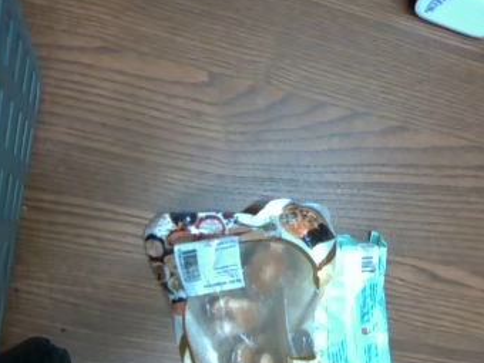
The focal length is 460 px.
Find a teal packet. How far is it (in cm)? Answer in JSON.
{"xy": [353, 329], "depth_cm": 37.3}
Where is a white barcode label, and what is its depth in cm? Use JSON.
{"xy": [207, 259], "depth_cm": 34.1}
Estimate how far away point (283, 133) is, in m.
0.395
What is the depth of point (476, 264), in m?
0.433
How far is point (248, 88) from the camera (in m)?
0.390
